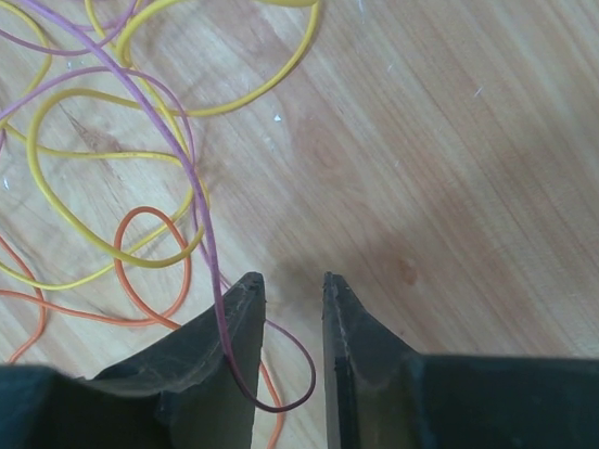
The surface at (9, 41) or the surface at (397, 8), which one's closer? surface at (397, 8)
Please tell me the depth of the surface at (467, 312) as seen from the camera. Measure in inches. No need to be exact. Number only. 6
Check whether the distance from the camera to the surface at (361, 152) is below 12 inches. Yep
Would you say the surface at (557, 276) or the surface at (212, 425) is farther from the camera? surface at (557, 276)
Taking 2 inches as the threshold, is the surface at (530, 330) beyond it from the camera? Yep
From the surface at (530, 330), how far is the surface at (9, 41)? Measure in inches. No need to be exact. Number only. 8
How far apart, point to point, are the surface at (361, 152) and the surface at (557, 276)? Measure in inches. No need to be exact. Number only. 3
